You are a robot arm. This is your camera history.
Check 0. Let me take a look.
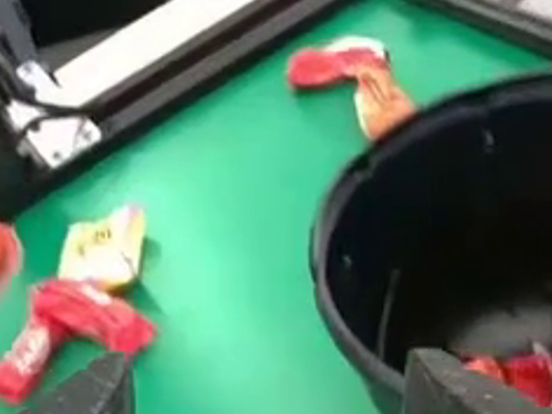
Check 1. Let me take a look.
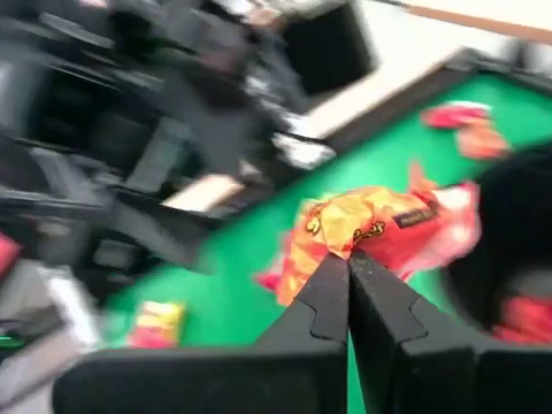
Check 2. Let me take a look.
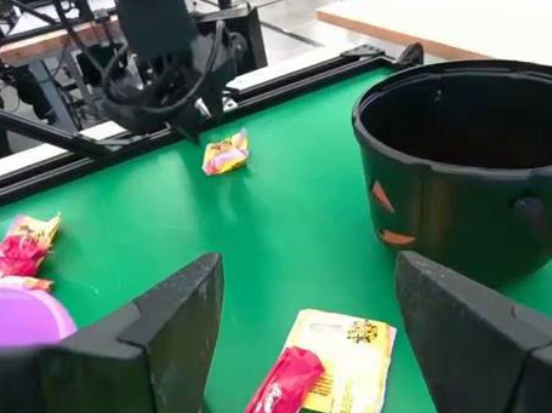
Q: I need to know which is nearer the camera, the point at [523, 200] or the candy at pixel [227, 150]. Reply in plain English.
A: Of the two, the point at [523, 200] and the candy at pixel [227, 150], the one nearest the camera is the point at [523, 200].
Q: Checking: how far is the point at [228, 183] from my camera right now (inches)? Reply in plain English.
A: The image puts the point at [228, 183] at a depth of 20.1 inches.
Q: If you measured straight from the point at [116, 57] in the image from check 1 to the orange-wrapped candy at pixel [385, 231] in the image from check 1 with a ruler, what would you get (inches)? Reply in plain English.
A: The 3D distance between the point at [116, 57] in the image from check 1 and the orange-wrapped candy at pixel [385, 231] in the image from check 1 comes to 6.6 inches.
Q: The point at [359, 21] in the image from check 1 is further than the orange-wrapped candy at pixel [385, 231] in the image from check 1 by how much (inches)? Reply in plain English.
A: The depth of the point at [359, 21] in the image from check 1 exceeds that of the orange-wrapped candy at pixel [385, 231] in the image from check 1 by 87.7 inches.
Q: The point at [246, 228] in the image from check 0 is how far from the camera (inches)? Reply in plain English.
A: Relative to the camera, the point at [246, 228] in the image from check 0 sits at a depth of 20.4 inches.
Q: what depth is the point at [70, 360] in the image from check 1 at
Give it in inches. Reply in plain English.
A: The z-distance from the camera to the point at [70, 360] in the image from check 1 is 23.3 inches.
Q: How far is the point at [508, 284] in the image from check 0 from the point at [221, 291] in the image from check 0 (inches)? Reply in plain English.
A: The point at [508, 284] in the image from check 0 and the point at [221, 291] in the image from check 0 sit about 6.9 inches from each other.
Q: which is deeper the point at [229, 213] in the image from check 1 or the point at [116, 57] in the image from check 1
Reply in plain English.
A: Seen from the camera, of the point at [229, 213] in the image from check 1 and the point at [116, 57] in the image from check 1 the further one is the point at [229, 213] in the image from check 1.
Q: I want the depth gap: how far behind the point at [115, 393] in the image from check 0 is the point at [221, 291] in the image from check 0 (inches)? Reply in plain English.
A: Taking the point at [115, 393] in the image from check 0 as the reference, the point at [221, 291] in the image from check 0 is farther away by 15.3 inches.
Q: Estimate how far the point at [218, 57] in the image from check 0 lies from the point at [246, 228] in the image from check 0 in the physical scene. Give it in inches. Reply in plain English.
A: In the real scene, the point at [246, 228] in the image from check 0 and the point at [218, 57] in the image from check 0 are separated by 8.2 inches, point to point.
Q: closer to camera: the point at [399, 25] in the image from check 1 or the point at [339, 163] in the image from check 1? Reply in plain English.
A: Of the point at [399, 25] in the image from check 1 and the point at [339, 163] in the image from check 1, the lower depth value goes to the point at [339, 163] in the image from check 1.
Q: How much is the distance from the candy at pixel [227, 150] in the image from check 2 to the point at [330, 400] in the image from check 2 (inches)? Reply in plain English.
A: The direct distance between the candy at pixel [227, 150] in the image from check 2 and the point at [330, 400] in the image from check 2 works out to 14.1 inches.
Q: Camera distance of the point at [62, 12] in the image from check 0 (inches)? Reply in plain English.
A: The point at [62, 12] in the image from check 0 appears at a camera distance of 102.0 inches.
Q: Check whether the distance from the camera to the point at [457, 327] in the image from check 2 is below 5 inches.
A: Yes
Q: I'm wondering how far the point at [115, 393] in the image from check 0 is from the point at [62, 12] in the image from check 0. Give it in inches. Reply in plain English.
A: A string stretched from the point at [62, 12] in the image from check 0 to the point at [115, 393] in the image from check 0 would measure 105.9 inches.
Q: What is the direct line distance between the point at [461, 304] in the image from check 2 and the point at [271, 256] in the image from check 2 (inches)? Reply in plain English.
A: The actual distance between the point at [461, 304] in the image from check 2 and the point at [271, 256] in the image from check 2 is close to 12.7 inches.
